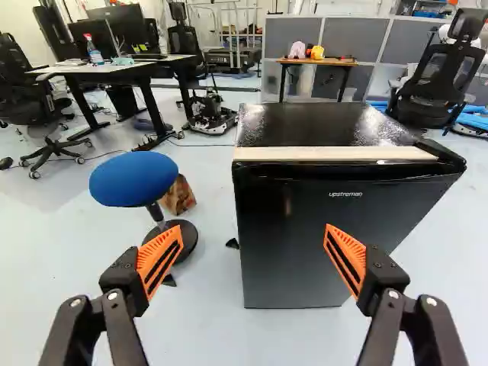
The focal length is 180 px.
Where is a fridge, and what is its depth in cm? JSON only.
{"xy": [305, 237], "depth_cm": 48.1}
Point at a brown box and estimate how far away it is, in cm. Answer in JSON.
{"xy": [179, 195], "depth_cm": 120.3}
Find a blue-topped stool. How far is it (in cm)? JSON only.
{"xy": [133, 179], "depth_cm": 64.3}
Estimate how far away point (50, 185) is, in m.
1.576
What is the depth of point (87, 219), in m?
1.281
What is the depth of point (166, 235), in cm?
15.6
